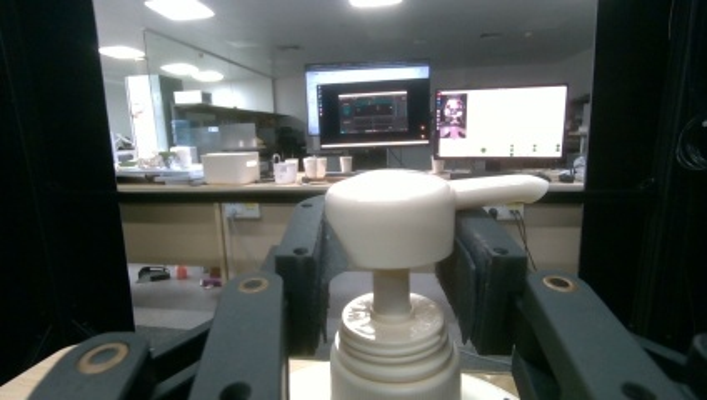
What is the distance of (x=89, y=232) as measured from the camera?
1.297 m

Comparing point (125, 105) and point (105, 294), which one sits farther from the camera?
point (125, 105)

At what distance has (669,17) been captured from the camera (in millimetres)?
1000

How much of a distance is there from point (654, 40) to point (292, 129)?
433.8 cm

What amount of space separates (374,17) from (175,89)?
2.792 meters

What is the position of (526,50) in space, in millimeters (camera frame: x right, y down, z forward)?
(2039, -1752, 4236)

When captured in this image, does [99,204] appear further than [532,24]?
No

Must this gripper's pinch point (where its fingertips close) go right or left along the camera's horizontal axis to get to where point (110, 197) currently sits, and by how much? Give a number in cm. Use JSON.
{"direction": "left", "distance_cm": 84.7}

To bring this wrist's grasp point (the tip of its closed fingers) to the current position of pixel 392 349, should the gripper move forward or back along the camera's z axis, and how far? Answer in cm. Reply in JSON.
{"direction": "back", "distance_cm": 3.6}

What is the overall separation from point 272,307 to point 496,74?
193.08 inches

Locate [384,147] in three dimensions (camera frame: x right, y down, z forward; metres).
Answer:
(0.175, -0.289, 2.007)

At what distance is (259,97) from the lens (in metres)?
4.959

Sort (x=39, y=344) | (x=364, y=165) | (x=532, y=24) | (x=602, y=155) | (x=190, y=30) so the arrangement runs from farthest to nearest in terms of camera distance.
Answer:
(x=190, y=30) → (x=532, y=24) → (x=364, y=165) → (x=39, y=344) → (x=602, y=155)

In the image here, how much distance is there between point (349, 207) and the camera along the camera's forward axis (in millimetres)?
76

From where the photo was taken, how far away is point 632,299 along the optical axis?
3.929ft

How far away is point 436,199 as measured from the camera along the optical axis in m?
0.076

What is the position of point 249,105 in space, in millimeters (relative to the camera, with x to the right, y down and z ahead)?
(-1428, -1298, 5001)

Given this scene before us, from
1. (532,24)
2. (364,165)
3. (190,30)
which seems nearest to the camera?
(364,165)

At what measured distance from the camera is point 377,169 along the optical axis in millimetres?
2167

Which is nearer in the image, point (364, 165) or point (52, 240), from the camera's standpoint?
point (52, 240)

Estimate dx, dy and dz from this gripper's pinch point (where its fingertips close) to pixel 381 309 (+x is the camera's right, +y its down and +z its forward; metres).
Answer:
(-0.002, 0.019, -0.029)

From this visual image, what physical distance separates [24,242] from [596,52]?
194.7 cm

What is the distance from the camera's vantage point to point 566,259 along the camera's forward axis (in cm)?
152.0

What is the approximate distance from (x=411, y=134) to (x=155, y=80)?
4.144 m

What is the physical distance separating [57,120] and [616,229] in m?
1.888

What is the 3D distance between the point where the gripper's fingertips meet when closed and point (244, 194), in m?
1.216

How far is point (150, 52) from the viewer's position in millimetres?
4773
